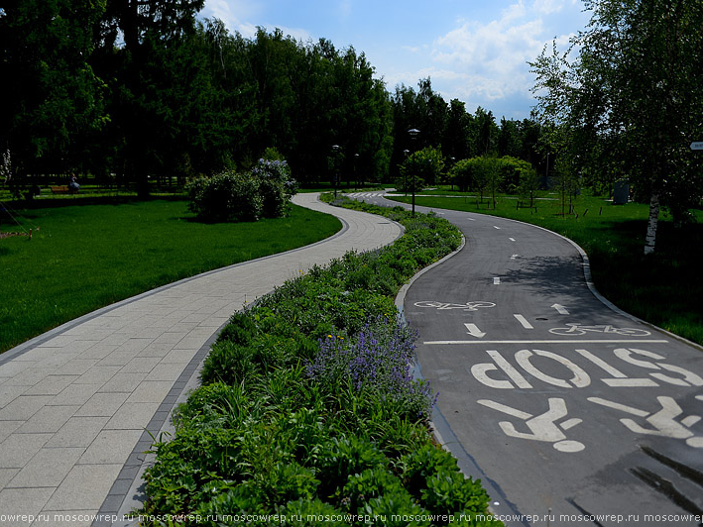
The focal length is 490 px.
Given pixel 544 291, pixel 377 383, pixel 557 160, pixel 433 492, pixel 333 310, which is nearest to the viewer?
pixel 433 492

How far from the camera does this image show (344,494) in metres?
3.62

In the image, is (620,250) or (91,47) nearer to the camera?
(620,250)

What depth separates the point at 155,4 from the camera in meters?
37.4

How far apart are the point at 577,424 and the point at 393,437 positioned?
2058mm

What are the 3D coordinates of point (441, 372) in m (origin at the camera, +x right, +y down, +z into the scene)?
(1.22, 1.48, 6.63)

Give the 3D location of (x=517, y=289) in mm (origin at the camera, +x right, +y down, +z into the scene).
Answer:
(3980, 632, 11776)

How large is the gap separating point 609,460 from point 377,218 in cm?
2611

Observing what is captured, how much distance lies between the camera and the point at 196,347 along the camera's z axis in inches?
295

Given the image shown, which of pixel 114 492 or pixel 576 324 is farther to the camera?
pixel 576 324

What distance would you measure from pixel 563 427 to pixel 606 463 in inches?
26.9

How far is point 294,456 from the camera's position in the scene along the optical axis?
13.6ft

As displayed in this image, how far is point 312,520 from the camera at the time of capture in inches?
123

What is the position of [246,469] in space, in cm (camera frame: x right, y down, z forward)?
(-84, 166, 400)

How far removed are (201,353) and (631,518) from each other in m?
5.57

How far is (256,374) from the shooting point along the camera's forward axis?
580cm

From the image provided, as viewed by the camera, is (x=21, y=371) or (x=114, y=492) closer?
(x=114, y=492)

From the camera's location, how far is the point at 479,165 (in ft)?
139

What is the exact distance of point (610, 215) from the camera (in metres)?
32.9

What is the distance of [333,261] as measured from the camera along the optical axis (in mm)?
12497

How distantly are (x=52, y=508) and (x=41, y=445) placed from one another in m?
1.16

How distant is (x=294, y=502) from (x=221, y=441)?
43.1 inches

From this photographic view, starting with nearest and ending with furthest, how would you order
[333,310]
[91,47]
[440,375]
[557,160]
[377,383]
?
[377,383], [440,375], [333,310], [557,160], [91,47]
